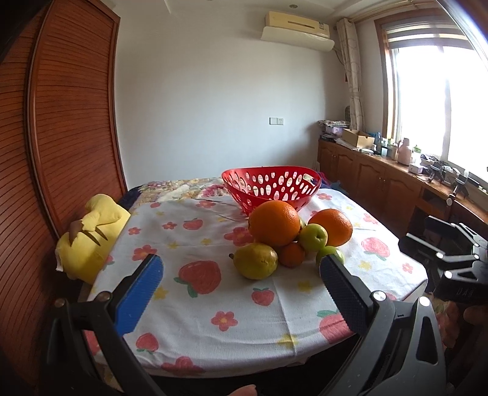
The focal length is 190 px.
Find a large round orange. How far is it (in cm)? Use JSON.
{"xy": [275, 220], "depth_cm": 28.6}
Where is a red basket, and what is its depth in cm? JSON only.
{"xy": [251, 186], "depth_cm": 54.3}
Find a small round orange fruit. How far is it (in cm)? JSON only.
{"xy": [290, 255], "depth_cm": 29.9}
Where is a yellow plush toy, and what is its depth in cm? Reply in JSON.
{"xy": [105, 226], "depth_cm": 54.5}
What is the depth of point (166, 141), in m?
1.968
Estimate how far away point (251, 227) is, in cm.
30.5
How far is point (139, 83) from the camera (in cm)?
158.3
